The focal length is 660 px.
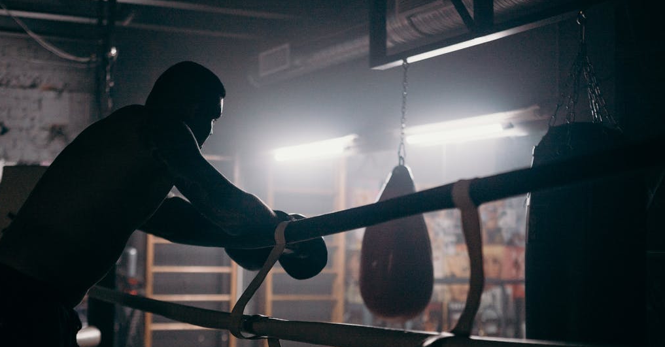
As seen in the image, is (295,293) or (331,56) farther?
(295,293)

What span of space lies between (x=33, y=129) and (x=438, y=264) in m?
4.99

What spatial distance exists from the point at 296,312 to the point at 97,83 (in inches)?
126

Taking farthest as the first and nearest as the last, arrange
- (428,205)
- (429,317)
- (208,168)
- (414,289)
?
(429,317) > (414,289) > (208,168) > (428,205)

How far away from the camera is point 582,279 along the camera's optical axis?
1.64 metres

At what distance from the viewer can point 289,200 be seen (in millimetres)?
7413

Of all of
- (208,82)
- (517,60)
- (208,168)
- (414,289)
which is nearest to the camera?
(208,168)

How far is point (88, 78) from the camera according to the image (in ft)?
22.7

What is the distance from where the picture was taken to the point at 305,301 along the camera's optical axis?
7.21 m

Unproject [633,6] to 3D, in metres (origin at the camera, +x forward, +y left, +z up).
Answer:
(3.36, -1.53, 0.85)

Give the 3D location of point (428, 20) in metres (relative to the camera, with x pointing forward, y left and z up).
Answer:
(3.65, -0.53, 0.84)

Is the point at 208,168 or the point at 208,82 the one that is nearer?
the point at 208,168

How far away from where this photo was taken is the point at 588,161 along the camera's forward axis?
63cm

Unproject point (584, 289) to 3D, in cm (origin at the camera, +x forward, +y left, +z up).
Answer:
(161, -62, -29)

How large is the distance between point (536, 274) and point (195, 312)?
3.28 feet

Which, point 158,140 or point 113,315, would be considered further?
point 113,315

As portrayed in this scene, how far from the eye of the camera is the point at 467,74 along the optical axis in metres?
4.35

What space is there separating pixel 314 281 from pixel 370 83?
2.79 metres

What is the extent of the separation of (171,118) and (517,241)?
7399 mm

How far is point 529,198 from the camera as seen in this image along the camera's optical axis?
1938mm

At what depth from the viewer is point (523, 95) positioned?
3.92 metres

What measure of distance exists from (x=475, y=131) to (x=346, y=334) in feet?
12.0

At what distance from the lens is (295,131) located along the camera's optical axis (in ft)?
21.1
